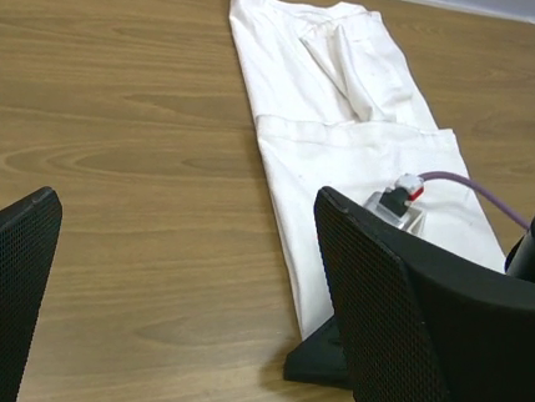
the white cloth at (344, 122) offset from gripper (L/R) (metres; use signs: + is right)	0.16
